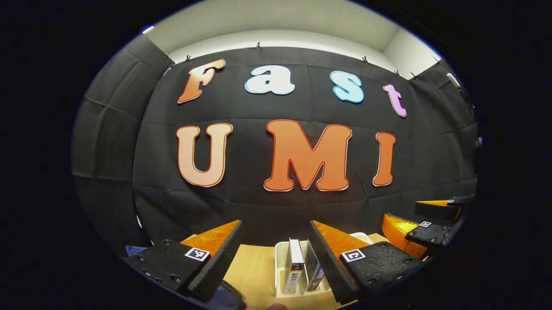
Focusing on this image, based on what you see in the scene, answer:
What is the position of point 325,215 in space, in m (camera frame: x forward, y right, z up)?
(0.563, 0.235, -0.303)

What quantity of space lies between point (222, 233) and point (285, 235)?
0.604 meters

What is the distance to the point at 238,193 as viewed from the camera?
0.572 metres

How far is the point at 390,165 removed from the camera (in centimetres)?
54.1

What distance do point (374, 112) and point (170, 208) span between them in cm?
126.4

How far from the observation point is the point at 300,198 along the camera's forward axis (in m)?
0.572

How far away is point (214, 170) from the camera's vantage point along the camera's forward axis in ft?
1.857

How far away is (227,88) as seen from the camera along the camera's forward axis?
57.4cm

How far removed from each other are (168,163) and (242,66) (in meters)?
0.704

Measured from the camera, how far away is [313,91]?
0.572 m

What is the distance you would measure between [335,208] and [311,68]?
0.815 metres

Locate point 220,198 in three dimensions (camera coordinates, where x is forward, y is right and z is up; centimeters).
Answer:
(57.6, -25.2, -21.2)

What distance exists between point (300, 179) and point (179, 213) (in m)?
0.687

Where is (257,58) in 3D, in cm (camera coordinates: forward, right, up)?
(58.4, -9.7, 63.3)

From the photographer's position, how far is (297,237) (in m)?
0.586

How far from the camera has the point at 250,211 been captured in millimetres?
578

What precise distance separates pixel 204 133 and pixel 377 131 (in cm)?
85.3

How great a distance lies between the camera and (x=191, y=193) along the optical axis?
0.579 meters
